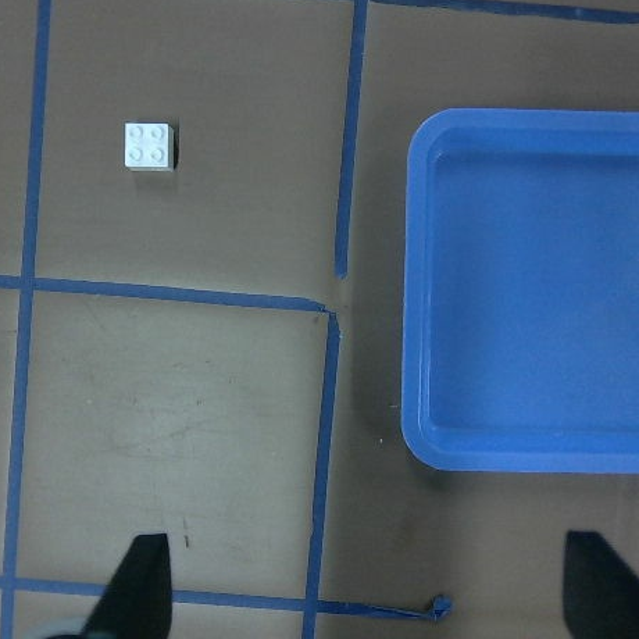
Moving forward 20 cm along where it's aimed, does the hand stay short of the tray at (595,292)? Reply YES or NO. YES
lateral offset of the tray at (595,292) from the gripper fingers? 200 mm right
